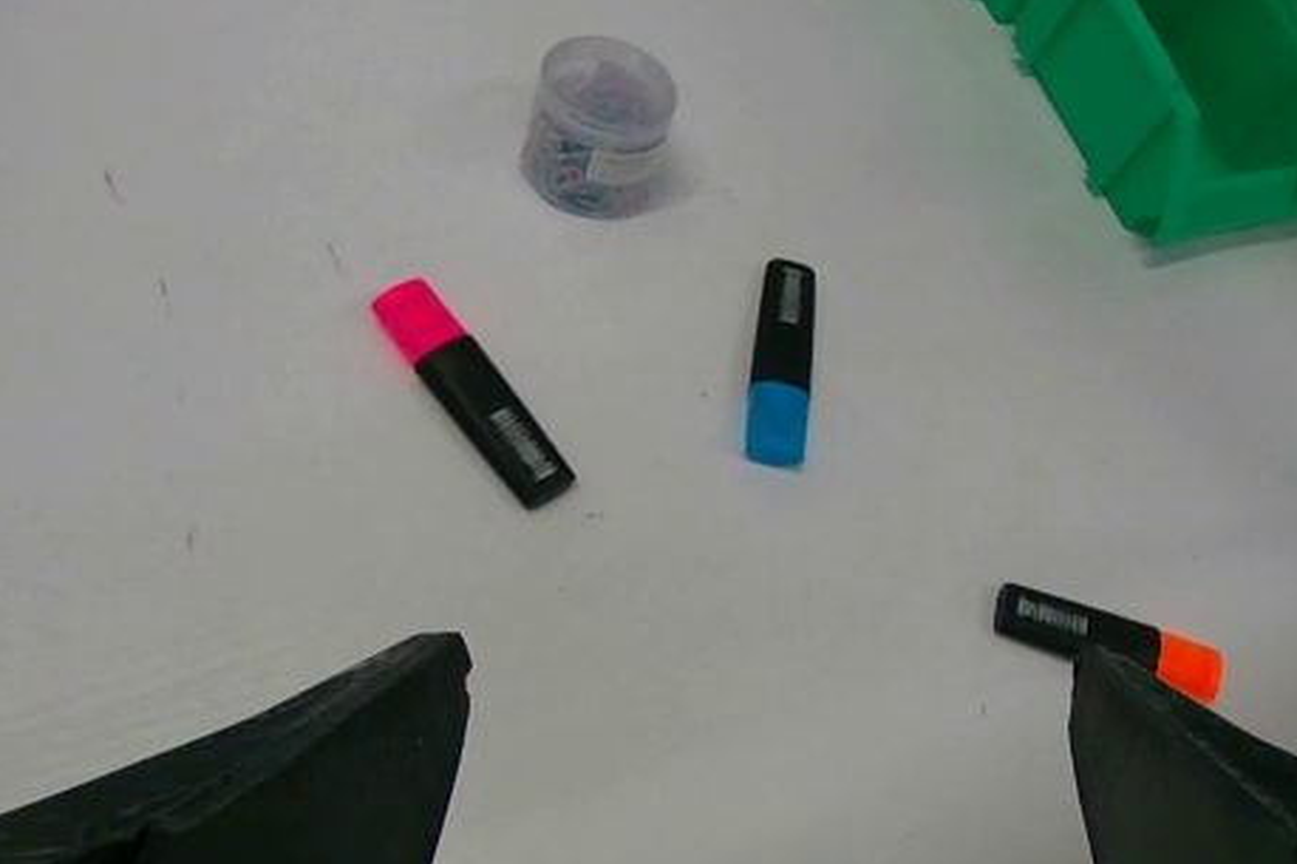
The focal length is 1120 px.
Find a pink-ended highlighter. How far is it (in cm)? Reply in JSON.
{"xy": [451, 364], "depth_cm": 43.0}
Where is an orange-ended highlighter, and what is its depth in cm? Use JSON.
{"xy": [1037, 618], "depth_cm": 47.3}
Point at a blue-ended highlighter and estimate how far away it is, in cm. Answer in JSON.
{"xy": [785, 318], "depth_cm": 49.6}
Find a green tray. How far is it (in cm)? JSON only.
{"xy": [1238, 58], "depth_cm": 63.9}
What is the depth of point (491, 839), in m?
0.378
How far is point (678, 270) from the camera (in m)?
0.504
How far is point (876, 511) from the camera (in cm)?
48.4
